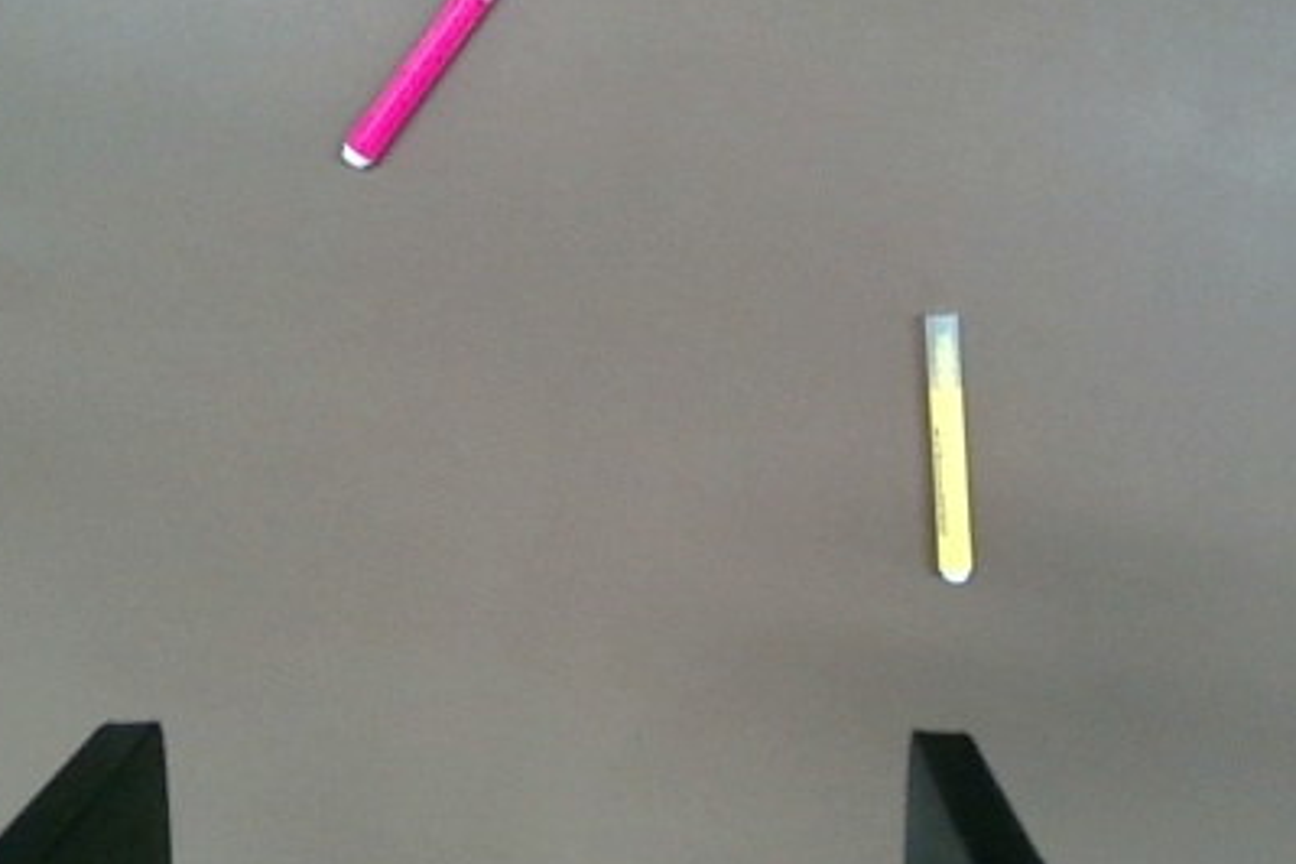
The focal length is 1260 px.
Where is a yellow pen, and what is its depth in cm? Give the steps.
Location: (940, 329)
Edges: (943, 315), (957, 581)
Size in pixels = sqrt((957 - 943)**2 + (581 - 315)**2) = 266 px
Physical size ~ 13.2 cm
Distance from the camera = focal length * physical size / size in pixels = 1260 * 13.2 / 266 = 62.5 cm
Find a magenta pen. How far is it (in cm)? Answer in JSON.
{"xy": [378, 128], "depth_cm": 58.2}
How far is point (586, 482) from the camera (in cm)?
61.7
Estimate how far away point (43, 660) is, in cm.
62.7
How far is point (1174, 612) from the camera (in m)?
0.627
